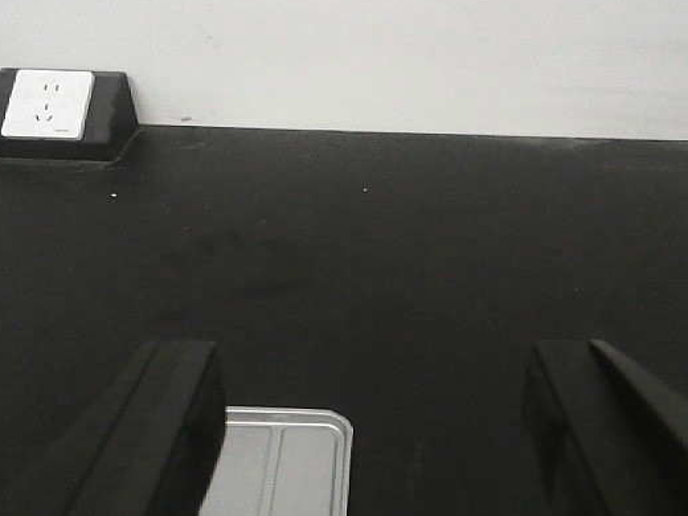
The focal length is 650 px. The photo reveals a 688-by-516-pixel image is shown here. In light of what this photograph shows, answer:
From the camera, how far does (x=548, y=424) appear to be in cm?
9.9

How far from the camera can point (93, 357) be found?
0.52 m

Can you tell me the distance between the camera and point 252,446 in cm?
44.9

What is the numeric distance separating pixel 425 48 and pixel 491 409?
1.382 feet

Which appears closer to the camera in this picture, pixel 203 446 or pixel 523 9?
pixel 203 446

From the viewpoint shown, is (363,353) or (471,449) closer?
(471,449)

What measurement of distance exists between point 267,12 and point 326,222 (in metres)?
0.25

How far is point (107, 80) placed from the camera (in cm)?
75.4

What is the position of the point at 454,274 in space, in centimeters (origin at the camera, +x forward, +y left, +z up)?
(58.6, -9.9, -1.5)

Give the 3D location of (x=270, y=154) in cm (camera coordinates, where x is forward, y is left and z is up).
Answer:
(75.2, 8.5, 12.0)

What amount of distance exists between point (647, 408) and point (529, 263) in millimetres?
527

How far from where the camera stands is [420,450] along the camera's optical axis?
1.472 feet

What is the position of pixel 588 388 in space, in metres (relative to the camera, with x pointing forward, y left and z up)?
(0.097, -0.036, -0.019)

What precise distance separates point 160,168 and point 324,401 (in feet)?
1.22

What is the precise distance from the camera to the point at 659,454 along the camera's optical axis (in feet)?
0.27

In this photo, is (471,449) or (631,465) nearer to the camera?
(631,465)

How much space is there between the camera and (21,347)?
0.53 metres

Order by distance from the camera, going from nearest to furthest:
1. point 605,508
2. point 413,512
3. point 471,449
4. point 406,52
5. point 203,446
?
1. point 605,508
2. point 203,446
3. point 413,512
4. point 471,449
5. point 406,52

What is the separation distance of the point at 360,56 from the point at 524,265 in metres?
0.31

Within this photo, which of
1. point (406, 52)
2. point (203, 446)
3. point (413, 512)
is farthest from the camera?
point (406, 52)

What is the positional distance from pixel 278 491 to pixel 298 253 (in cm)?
23.8

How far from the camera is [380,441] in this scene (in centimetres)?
45.4

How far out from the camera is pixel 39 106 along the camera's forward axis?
0.74 metres
